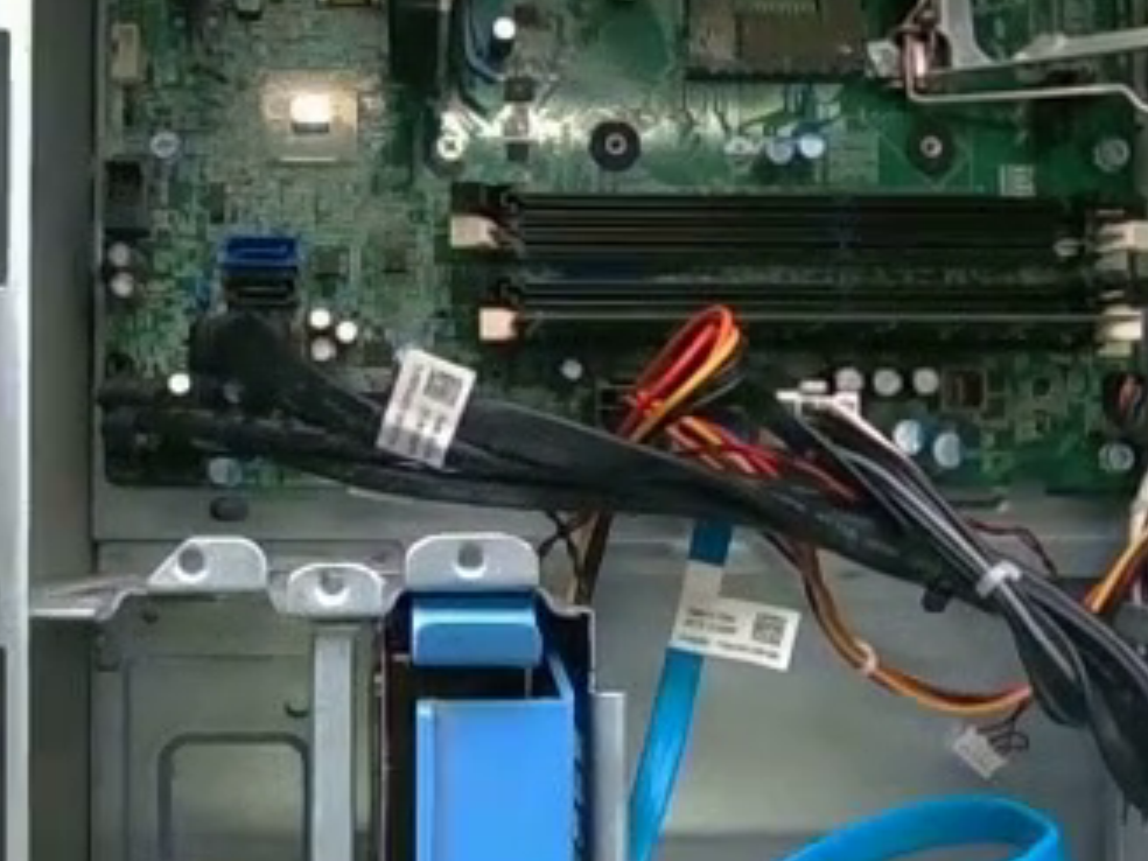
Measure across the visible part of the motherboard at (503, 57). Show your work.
Actual size ≈ 22.9 cm
Opposite edges: (104, 54), (1101, 63)
Apparent size = √((1101 - 104)² + (63 - 54)²) = 997 px
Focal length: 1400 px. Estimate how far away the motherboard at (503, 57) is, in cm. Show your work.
Distance from the camera = focal length · actual size / apparent size = 1400 · 22.9 / 997 = 32.2 cm
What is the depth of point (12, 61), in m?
0.17
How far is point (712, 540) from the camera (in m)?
0.28
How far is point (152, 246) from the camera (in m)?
0.32
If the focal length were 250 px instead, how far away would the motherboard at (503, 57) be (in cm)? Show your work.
Distance from the camera = focal length · actual size / apparent size = 250 · 22.9 / 997 = 5.7 cm
